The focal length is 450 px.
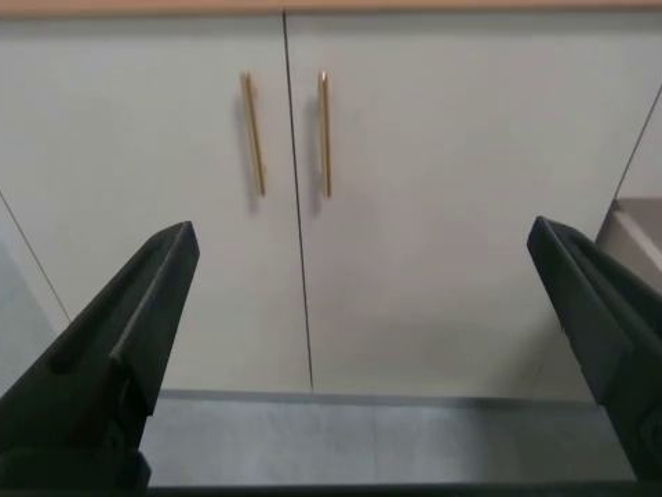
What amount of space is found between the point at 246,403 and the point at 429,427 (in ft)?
1.186

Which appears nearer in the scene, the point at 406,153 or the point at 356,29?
the point at 356,29

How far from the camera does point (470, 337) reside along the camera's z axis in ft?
2.287

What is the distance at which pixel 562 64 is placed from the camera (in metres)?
0.438

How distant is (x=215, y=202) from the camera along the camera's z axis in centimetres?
55.3

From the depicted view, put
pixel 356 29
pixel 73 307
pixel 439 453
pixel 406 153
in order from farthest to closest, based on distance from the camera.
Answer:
pixel 439 453
pixel 73 307
pixel 406 153
pixel 356 29

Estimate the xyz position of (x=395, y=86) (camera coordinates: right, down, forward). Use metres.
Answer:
(0.066, -0.166, 0.456)

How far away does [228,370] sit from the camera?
0.763 metres

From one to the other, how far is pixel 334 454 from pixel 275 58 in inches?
26.65

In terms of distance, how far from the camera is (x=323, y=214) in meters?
0.560

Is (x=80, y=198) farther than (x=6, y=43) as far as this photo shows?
Yes

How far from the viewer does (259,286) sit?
63.9 cm

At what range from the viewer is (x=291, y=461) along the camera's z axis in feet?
2.637

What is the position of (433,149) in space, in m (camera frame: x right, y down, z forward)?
(0.116, -0.111, 0.500)

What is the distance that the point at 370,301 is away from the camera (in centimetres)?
65.3

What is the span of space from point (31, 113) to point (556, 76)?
1.843 ft

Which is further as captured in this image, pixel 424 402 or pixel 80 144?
pixel 424 402

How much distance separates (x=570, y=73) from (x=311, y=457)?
2.359 feet

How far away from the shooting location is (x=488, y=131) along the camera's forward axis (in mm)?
484

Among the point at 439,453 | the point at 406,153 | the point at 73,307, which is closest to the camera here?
the point at 406,153

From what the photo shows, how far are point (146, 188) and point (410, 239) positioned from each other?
0.335 m

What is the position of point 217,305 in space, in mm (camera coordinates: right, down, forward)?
(-169, 85, 665)

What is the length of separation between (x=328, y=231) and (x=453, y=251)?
167 millimetres
